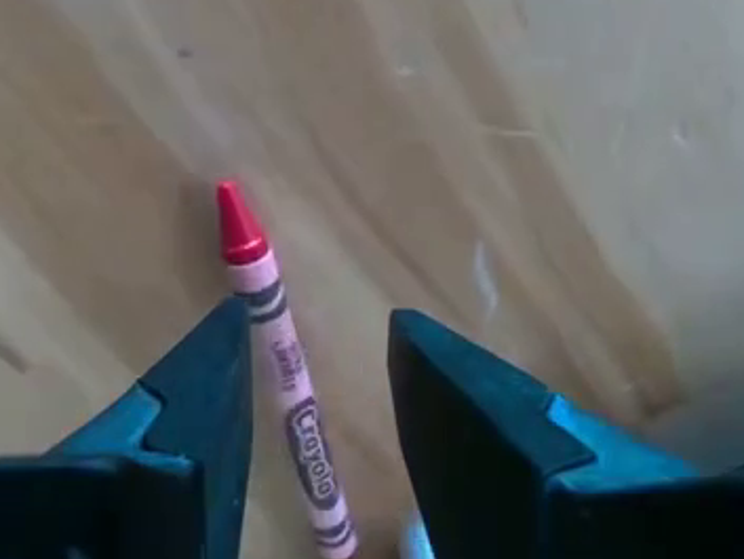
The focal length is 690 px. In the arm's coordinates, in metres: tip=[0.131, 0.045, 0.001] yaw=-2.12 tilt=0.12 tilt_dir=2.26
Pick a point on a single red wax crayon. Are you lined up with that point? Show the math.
Single red wax crayon: at (279, 365)
Where the gripper would land: (335, 275)
Error right in the picture ≈ -0.010 m
Error up in the picture ≈ -0.017 m
Picture right, in the arm's axes = (cos(yaw), sin(yaw)) = (cos(-2.12), sin(-2.12)) = (-0.522, -0.853)
Picture up, in the arm's axes = (-sin(yaw), cos(yaw)) = (0.853, -0.522)
Move = error right * picture right + error up * picture up = -0.010 * (-0.522, -0.853) + (-0.017) * (0.853, -0.522) = (-0.009, 0.017) m
Target = tip + move = (0.131, 0.045) + (-0.009, 0.017) = (0.122, 0.062) m
Length of the move = sqrt((-0.009)^2 + 0.017^2) = 0.019 m
Lined up (within 0.02 m)? 0.019 < 0.02, so yes
